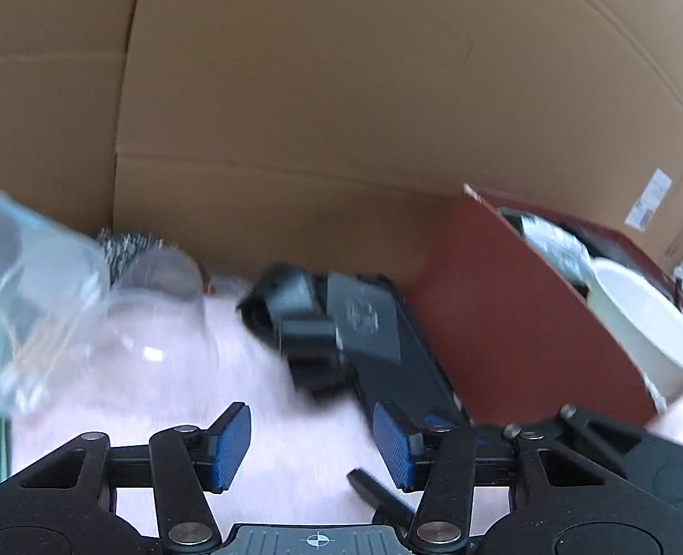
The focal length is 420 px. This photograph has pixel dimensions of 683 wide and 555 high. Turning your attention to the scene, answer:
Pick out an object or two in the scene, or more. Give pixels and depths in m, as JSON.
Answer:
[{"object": "cardboard box", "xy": [646, 203], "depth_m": 0.460}]

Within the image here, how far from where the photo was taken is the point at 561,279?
20.2cm

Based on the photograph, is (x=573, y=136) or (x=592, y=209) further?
(x=592, y=209)

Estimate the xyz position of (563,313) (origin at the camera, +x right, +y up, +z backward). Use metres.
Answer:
(0.117, -0.017, -0.199)

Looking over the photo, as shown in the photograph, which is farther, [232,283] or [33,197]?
[232,283]

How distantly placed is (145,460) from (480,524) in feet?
0.58

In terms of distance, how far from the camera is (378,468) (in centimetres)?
20.6

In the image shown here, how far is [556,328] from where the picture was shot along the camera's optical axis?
20.3 centimetres

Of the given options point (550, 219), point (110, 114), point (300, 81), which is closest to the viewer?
point (110, 114)

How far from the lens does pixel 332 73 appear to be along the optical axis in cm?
23.8

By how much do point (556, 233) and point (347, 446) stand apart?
17.4cm

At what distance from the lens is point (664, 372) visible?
18.1 cm

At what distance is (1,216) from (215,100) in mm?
136

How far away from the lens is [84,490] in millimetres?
61

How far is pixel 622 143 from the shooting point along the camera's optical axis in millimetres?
365

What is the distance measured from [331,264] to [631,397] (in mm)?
232

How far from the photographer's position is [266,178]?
10.53 inches

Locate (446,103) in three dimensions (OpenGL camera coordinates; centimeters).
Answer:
(7.5, 12.4, -27.6)
